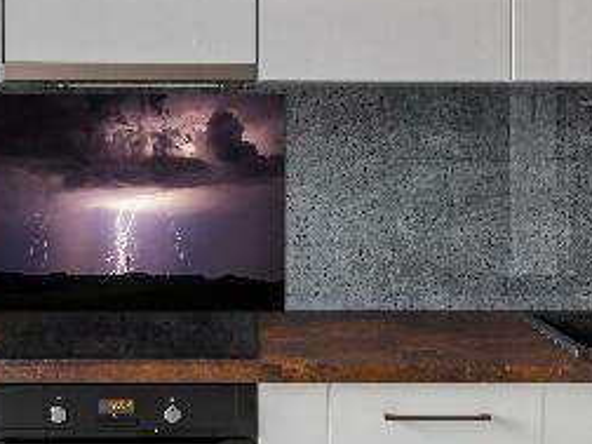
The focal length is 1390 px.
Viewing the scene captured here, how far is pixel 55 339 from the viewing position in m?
2.67

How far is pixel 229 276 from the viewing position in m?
3.12

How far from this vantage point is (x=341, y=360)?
2427 mm

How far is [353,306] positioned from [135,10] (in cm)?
87

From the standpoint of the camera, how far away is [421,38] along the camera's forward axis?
2.71 metres

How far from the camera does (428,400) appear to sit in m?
2.42

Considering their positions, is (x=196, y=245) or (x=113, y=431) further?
(x=196, y=245)

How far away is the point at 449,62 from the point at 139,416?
3.02 feet

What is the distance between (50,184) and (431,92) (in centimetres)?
87

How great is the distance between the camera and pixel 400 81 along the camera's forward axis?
272cm

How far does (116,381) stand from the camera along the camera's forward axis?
238cm

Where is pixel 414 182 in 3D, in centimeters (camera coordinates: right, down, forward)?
(27, -9, 312)

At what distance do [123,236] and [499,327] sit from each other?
0.86 m

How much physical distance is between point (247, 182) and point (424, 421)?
880mm

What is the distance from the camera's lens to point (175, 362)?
239 cm

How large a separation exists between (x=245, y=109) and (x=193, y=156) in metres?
0.16

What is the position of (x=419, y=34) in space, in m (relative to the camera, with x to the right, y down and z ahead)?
(0.24, -0.37, 2.71)

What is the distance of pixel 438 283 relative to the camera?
3.14 meters

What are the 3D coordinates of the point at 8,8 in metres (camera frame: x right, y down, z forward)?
(-0.56, -0.41, 2.68)

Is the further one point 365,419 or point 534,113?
point 534,113

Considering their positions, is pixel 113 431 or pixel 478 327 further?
pixel 478 327
